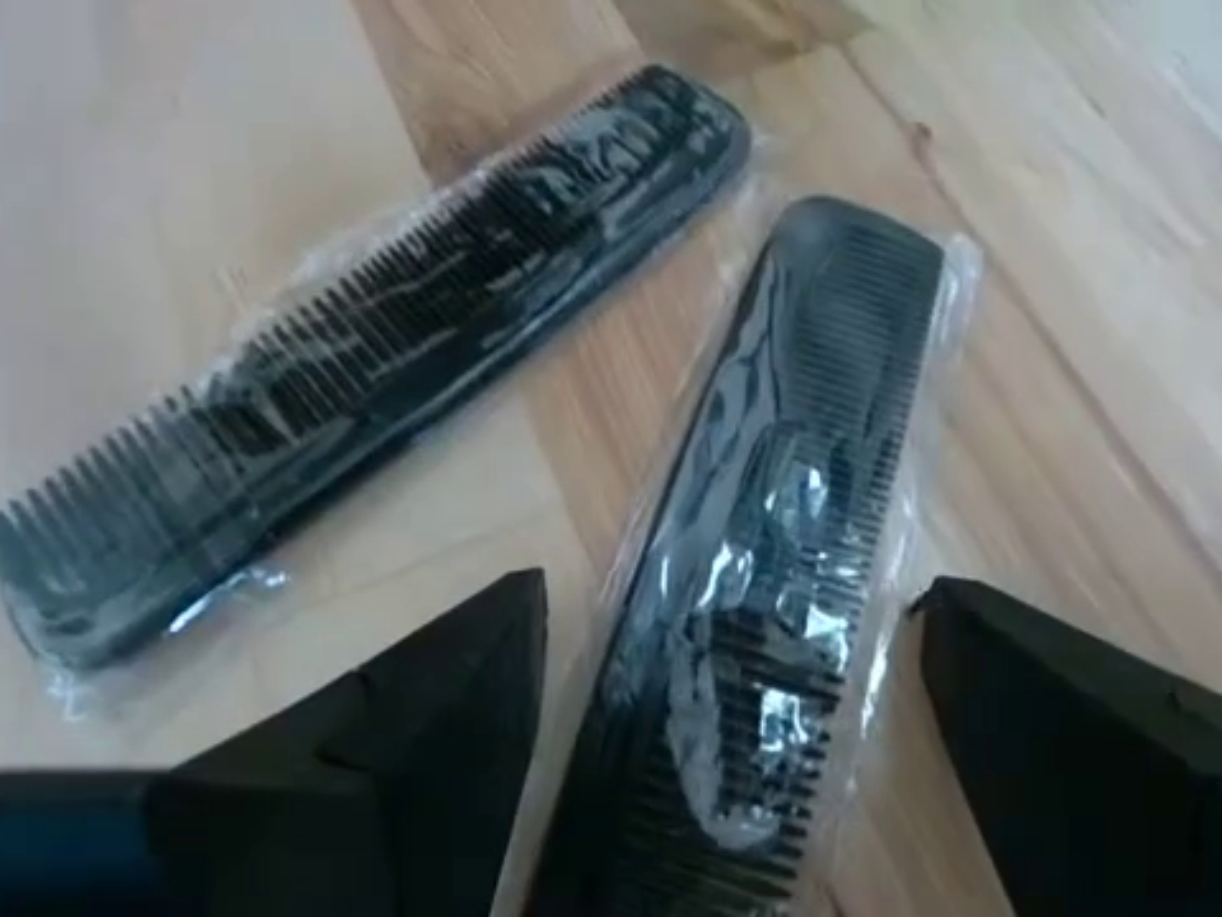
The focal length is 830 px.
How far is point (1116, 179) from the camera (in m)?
0.107
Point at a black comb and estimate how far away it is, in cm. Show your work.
Pixel: (189, 492)
Edges: (12, 619), (733, 112)
Apparent span = √((733 − 12)² + (619 − 112)²) = 881 px
Physical span ≈ 9.9 cm
Depth = focal length × physical span ÷ apparent span = 830 × 9.9 ÷ 881 = 9.3 cm
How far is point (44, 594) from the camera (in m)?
0.085
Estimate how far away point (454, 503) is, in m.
0.091
